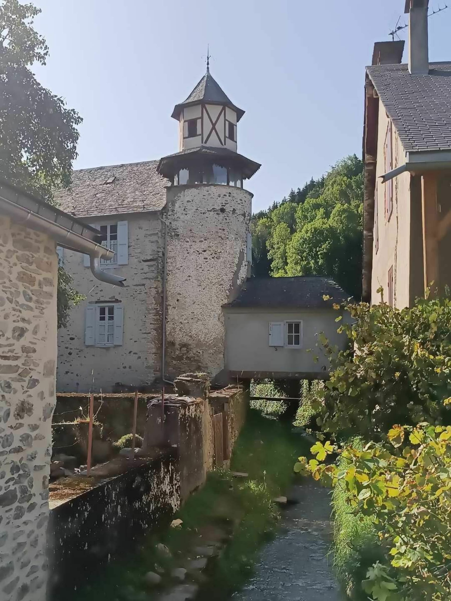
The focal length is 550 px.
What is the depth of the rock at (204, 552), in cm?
763.7
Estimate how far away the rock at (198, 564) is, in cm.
718.0
